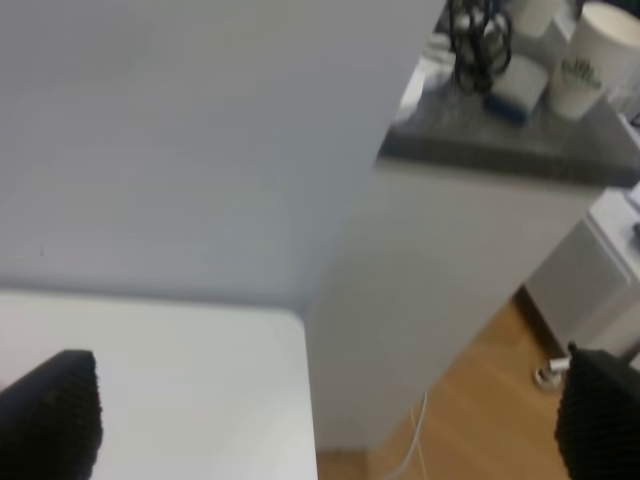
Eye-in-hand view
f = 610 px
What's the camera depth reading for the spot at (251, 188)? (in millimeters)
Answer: 656 millimetres
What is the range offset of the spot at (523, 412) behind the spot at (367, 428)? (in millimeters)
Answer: 417 millimetres
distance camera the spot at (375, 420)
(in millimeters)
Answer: 1409 millimetres
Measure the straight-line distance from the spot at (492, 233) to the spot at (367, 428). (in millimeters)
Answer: 714 millimetres
